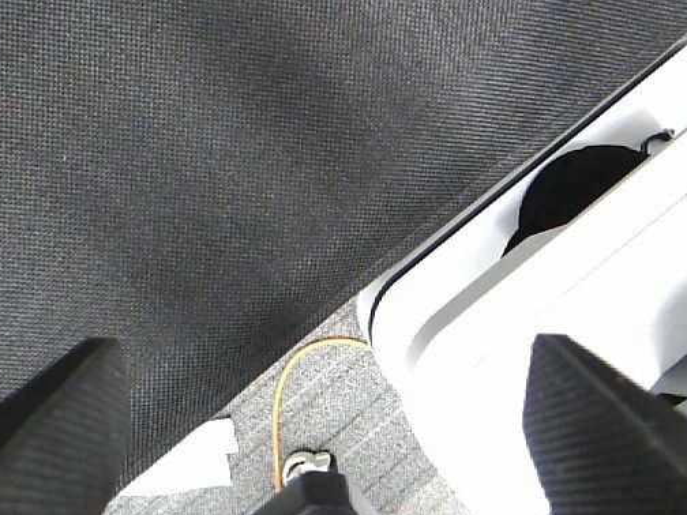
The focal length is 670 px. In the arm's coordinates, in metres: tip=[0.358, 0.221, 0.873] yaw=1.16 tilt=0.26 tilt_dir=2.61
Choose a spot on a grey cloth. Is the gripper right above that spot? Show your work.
Grey cloth: at (177, 127)
Going straight down, the gripper lands at: (305, 253)
Error right in the image ≈ -0.049 m
Error up in the image ≈ 0.046 m
Image right, in the arm's axes = (cos(yaw), sin(yaw)) = (cos(1.16), sin(1.16)) = (0.399, 0.917)
Image up, in the arm's axes = (-sin(yaw), cos(yaw)) = (-0.917, 0.399)
Move = error right * image right + error up * image up = -0.049 * (0.399, 0.917) + 0.046 * (-0.917, 0.399) = (-0.062, -0.027) m
New position = tip + move = (0.358, 0.221) + (-0.062, -0.027) = (0.296, 0.194) m
Distance to move = sqrt((-0.062)^2 + (-0.027)^2) = 0.068 m
Lined up (within 0.02 m)? 0.068 >= 0.02, so no
